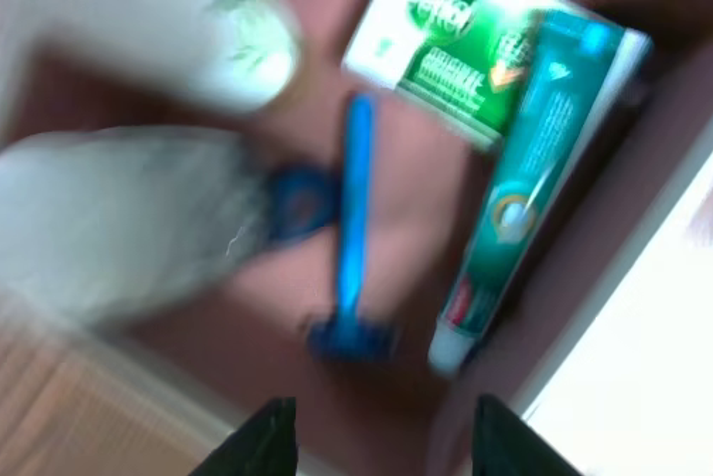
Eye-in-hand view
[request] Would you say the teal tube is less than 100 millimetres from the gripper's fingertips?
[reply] No
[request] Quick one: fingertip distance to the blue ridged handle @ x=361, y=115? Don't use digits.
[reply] One hundred forty-nine millimetres
